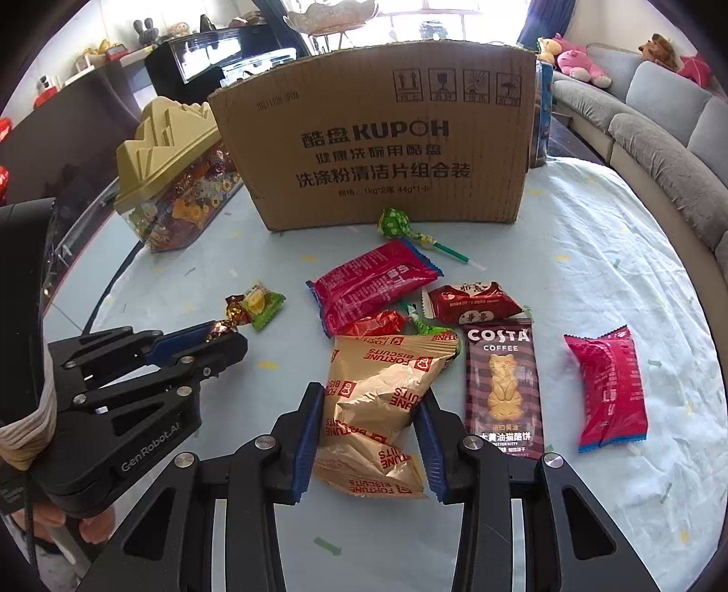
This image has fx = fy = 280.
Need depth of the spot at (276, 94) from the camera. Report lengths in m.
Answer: Somewhere near 0.138 metres.
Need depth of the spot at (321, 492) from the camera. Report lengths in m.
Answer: Somewhere near 0.123 metres.
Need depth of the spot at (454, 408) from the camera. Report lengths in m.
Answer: Somewhere near 0.138 metres.
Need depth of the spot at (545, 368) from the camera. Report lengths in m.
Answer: Somewhere near 0.139 metres.
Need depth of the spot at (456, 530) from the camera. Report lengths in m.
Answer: Somewhere near 0.100 metres.
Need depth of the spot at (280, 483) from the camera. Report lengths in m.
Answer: Somewhere near 0.063 metres.
